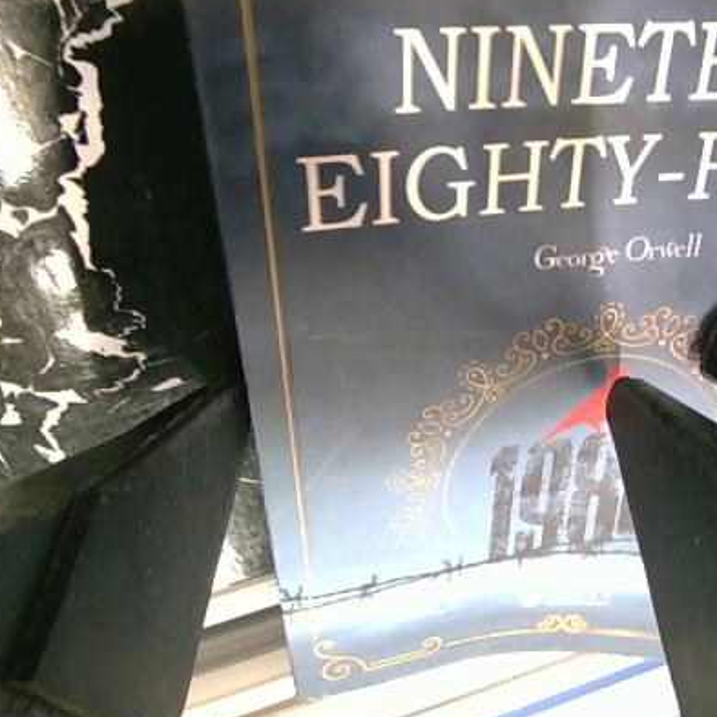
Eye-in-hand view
The approach depth from the fingertips to the book seen at (x=542, y=117) is about 1.9 cm.
Seen from the wrist camera, the book seen at (x=542, y=117) is offset from the fingertips by 1.9 cm to the right.
